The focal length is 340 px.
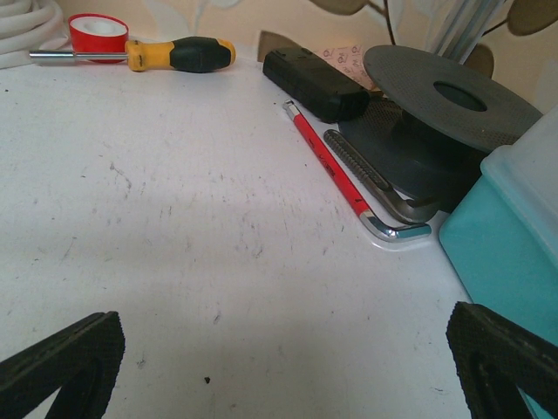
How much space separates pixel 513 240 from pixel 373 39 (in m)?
0.313

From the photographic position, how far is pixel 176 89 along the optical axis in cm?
31.8

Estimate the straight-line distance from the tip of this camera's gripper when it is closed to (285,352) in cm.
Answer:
8.8

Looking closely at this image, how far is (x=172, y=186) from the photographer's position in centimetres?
23.2

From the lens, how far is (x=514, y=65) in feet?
1.269

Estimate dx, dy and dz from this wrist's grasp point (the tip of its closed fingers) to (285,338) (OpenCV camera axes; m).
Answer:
(0.004, 0.036, 0.083)

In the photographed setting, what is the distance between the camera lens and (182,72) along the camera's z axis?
0.345 meters

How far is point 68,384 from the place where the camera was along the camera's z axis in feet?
0.270

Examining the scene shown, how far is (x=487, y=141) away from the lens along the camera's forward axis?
0.853 feet

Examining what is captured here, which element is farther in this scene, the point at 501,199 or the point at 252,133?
the point at 252,133

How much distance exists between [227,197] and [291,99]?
174mm

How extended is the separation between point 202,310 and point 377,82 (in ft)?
0.730

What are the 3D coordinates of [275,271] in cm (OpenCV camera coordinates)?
(-0.1, 3.8, 20.7)

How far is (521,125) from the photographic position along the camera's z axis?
0.309 meters

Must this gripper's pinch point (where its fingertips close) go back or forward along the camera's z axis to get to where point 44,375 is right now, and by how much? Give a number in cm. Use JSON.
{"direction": "back", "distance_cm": 2.9}

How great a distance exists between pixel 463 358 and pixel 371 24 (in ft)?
1.356

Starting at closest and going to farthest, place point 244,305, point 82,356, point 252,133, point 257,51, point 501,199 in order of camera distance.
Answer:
1. point 82,356
2. point 244,305
3. point 501,199
4. point 252,133
5. point 257,51

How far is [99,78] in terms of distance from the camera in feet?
0.969

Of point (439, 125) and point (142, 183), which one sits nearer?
point (142, 183)

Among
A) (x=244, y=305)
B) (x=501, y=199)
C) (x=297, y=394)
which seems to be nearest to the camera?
(x=297, y=394)

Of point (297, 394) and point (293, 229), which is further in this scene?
point (293, 229)

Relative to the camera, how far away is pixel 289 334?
0.181m

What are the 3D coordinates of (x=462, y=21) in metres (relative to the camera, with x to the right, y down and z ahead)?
(0.227, -0.227, 0.408)

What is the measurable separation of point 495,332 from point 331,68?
34.2cm

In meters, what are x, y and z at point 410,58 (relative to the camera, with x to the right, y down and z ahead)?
(0.135, -0.151, 0.340)

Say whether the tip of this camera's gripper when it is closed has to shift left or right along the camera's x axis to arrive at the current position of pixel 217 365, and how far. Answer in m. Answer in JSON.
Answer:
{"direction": "left", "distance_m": 0.029}

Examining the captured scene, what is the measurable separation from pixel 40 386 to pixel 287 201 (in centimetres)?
19.9
